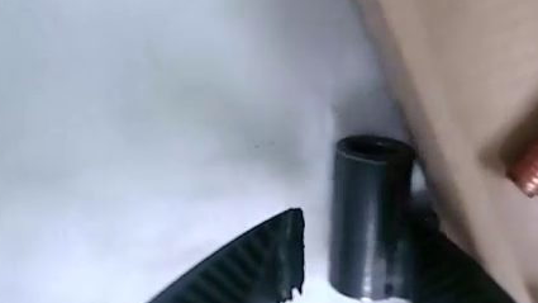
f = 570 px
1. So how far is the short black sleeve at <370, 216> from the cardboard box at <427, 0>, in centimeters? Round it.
4 cm.
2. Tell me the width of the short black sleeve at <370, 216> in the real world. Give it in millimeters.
16 mm.
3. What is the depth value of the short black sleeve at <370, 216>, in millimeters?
113 mm.
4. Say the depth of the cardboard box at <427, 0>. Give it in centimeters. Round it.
11 cm.
